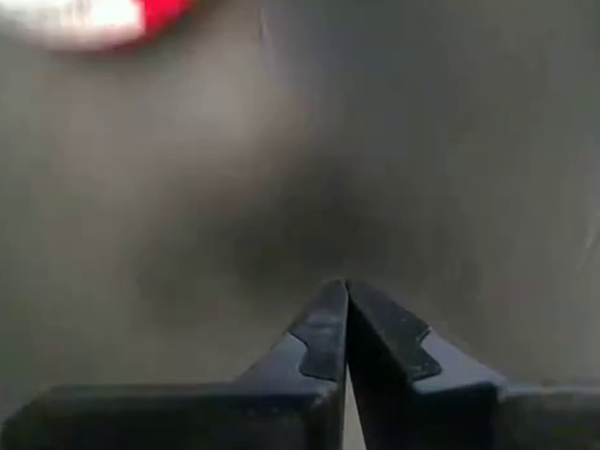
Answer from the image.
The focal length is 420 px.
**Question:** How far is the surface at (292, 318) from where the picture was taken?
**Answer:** 13.1 centimetres

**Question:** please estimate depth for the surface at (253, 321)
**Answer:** 13.0 centimetres

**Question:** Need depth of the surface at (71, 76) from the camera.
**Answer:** 12.0 centimetres

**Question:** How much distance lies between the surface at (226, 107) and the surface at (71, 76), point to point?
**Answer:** 4.4 centimetres

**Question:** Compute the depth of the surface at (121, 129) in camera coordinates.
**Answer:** 12.2 centimetres

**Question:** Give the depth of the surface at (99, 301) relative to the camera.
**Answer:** 12.8 centimetres

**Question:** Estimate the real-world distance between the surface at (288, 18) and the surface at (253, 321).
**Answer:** 9.0 centimetres

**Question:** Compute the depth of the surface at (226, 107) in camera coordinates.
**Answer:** 12.2 centimetres

